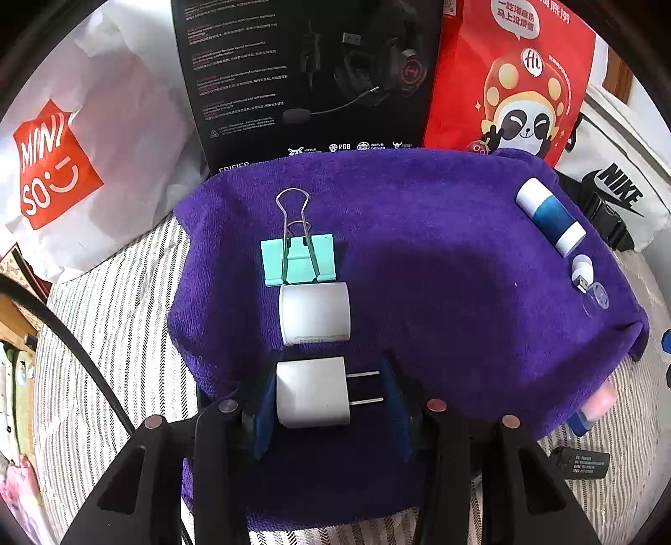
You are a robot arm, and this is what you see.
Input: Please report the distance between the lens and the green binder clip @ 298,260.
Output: From the lens, the green binder clip @ 298,260 is about 14.3 centimetres away.
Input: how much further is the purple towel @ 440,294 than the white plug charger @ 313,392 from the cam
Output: Behind the white plug charger @ 313,392, at a greater camera distance, sits the purple towel @ 440,294, by 5.0 centimetres.
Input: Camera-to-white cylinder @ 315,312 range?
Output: The distance from the camera to the white cylinder @ 315,312 is 11.1 centimetres.
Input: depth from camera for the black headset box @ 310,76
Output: The black headset box @ 310,76 appears at a camera distance of 14.6 centimetres.
